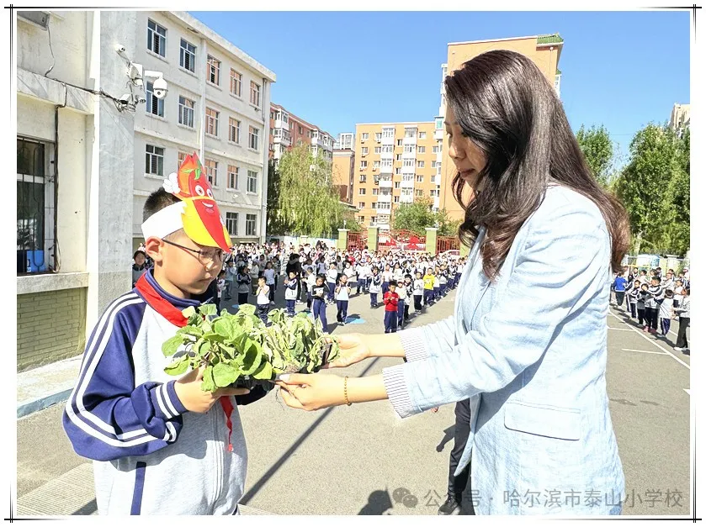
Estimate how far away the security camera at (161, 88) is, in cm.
812.5
